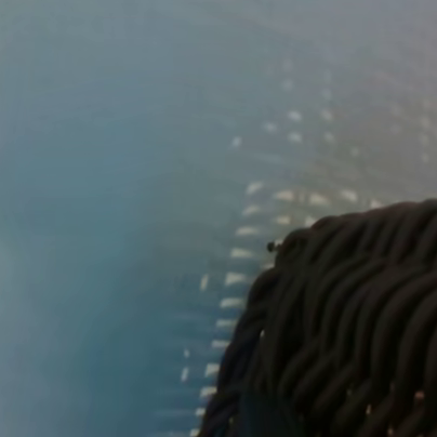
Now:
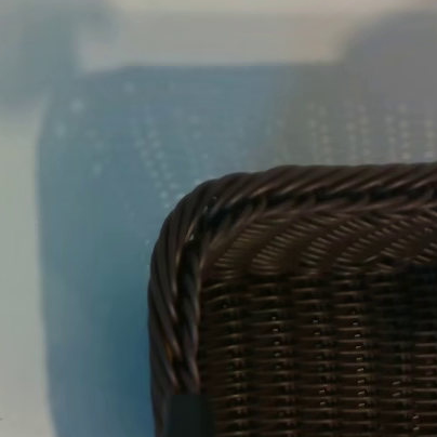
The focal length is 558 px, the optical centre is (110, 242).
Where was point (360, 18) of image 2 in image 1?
out of view
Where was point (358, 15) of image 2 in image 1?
out of view
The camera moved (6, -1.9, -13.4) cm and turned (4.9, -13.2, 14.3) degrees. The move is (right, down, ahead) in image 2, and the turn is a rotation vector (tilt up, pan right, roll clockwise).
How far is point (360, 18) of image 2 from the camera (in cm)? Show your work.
Same point in image 1: out of view, so can't triangulate
Estimated depth ≈ 23.0 cm
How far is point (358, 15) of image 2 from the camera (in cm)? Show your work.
Same point in image 1: out of view, so can't triangulate
Estimated depth ≈ 22.9 cm
